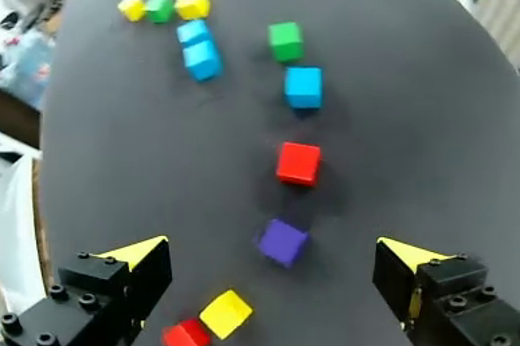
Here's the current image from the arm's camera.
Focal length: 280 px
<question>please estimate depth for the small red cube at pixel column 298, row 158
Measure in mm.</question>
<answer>239 millimeters.</answer>
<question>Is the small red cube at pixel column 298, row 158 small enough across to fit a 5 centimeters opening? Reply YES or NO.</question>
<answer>YES.</answer>
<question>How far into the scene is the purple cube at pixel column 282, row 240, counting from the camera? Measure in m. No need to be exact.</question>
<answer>0.22 meters.</answer>
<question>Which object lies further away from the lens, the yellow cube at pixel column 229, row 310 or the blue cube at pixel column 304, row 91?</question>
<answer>The blue cube.</answer>
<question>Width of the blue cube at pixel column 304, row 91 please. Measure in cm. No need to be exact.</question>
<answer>3 centimeters.</answer>
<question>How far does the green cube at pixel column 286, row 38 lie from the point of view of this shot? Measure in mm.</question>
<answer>286 millimeters.</answer>
